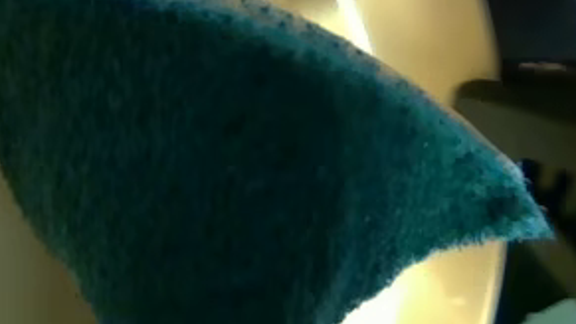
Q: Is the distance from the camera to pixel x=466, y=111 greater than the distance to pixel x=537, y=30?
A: no
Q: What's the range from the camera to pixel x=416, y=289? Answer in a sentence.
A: It's about 117 millimeters away.
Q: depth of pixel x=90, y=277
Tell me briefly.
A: Maybe 68 millimeters.
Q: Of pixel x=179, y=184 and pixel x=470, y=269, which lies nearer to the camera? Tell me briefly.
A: Pixel x=179, y=184, it seems.
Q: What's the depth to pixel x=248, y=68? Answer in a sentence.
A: It's roughly 62 millimeters from the lens.
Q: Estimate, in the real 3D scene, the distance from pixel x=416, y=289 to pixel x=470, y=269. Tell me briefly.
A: Close to 9 millimeters.
